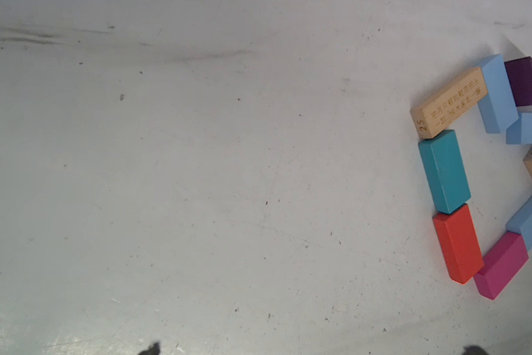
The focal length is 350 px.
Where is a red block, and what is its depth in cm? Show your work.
Pixel: (456, 243)
Edge pixels: (451, 214), (470, 279)
Size in pixels = √((470 - 451)² + (279 - 214)²) = 68 px
Real size ≈ 6.2 cm
Depth = focal length · real size / size in pixels = 350 · 6.2 / 68 = 31.9 cm
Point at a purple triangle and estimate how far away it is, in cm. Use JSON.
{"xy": [530, 80], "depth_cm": 30.8}
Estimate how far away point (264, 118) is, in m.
0.23
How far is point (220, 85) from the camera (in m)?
0.21
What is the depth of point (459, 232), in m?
0.30
